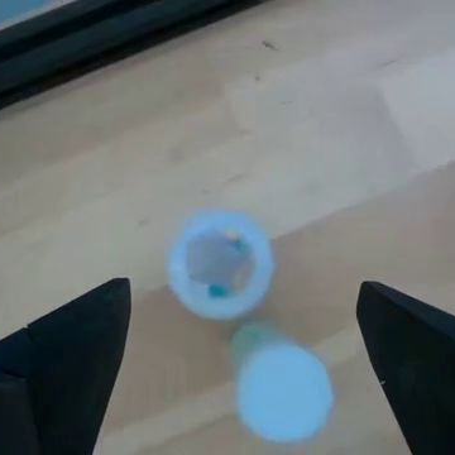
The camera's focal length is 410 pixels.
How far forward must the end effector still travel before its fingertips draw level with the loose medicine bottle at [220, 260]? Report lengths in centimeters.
roughly 1.0 centimeters
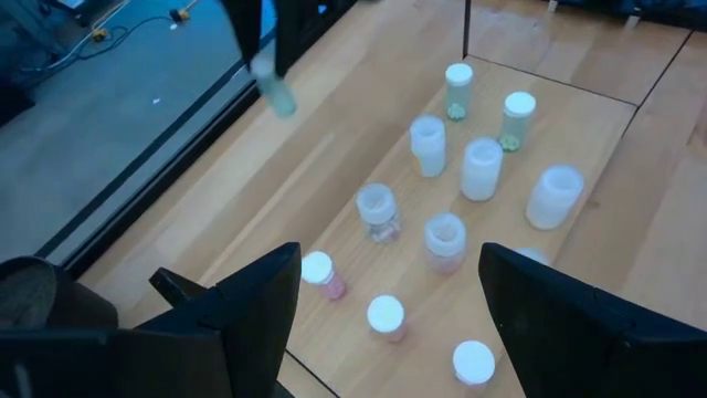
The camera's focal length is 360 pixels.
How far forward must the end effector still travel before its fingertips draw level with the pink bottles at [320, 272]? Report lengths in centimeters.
roughly 15.2 centimeters
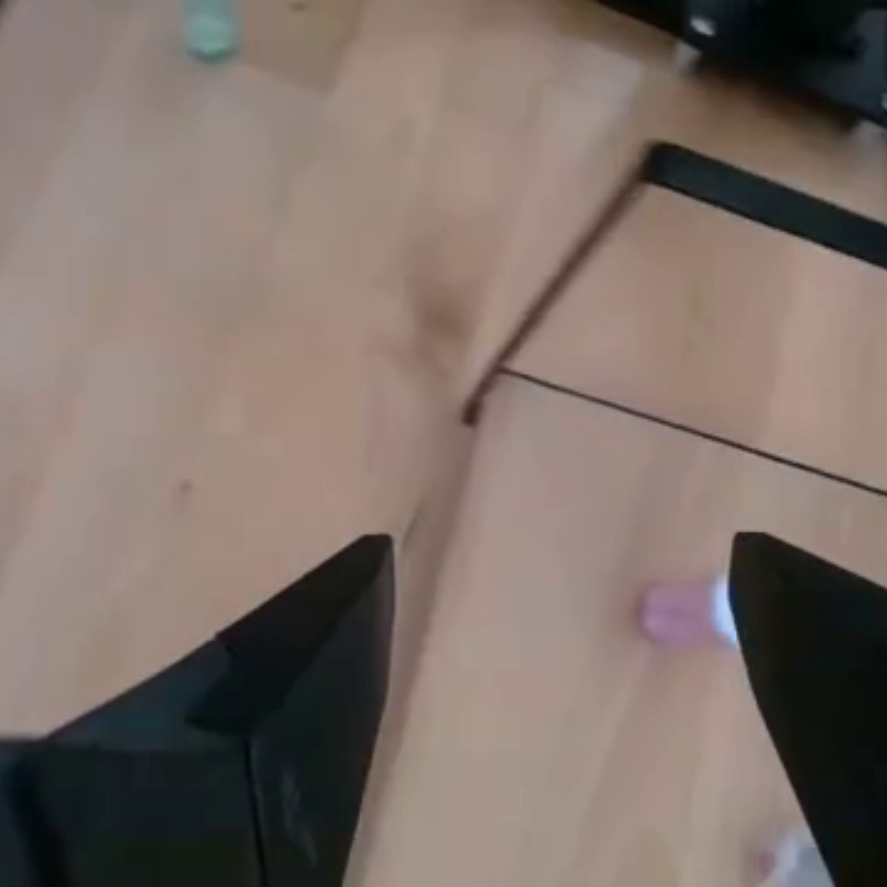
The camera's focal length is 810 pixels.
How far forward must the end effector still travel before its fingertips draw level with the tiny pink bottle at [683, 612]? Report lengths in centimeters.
roughly 15.3 centimeters
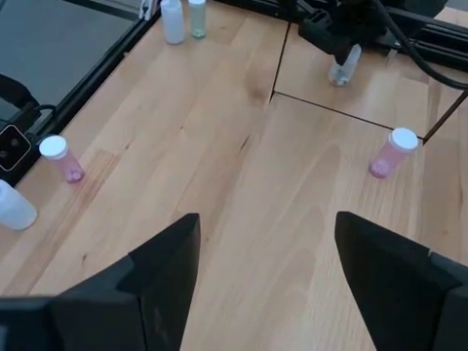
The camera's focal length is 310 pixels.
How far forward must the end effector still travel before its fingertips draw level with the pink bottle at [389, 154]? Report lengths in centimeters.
roughly 21.4 centimeters
